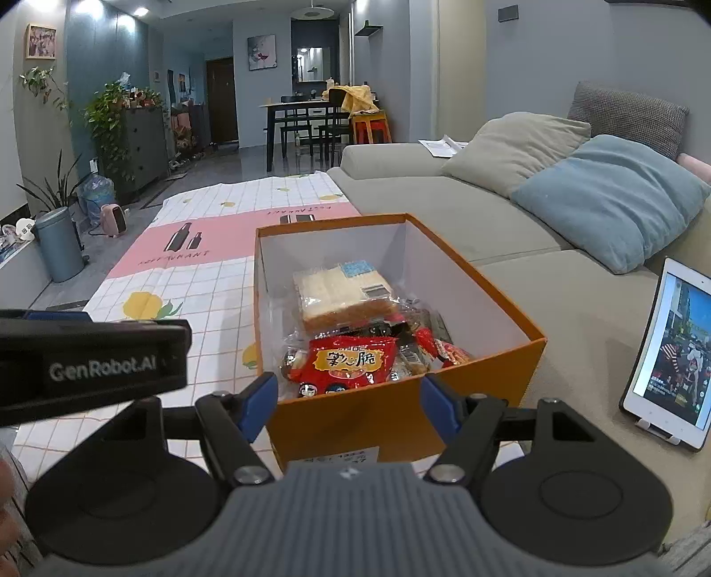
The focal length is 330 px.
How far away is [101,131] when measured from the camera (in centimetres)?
209.5

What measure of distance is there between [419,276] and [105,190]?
2847mm

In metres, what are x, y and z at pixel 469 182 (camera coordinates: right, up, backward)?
(0.407, 0.408, -1.051)

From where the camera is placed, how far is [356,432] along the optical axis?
0.698 feet

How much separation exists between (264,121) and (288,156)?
119.5 centimetres

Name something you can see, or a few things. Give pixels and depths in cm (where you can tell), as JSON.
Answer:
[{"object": "red bag", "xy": [351, 362], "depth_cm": 30.0}, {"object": "white tablet", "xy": [671, 355]}, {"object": "bread", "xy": [342, 293], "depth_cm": 37.9}, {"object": "box", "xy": [400, 413], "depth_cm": 21.3}, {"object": "blue cushion", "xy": [609, 195], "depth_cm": 56.2}, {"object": "grey sofa", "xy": [445, 208], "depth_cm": 82.7}]

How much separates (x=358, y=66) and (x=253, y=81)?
179.8 centimetres

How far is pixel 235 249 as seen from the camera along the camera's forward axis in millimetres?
637

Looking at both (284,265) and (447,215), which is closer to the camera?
(284,265)

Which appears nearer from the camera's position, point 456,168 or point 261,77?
point 456,168

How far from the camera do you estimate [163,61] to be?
359.7 cm

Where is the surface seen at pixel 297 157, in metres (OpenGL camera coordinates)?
(-0.715, 1.854, -3.989)

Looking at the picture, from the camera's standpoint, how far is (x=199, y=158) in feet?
15.06

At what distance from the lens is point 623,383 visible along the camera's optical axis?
30.1cm

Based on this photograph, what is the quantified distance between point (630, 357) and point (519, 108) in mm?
1503

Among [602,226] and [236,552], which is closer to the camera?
[236,552]

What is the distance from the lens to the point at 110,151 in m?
2.27

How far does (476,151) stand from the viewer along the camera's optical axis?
3.441 ft
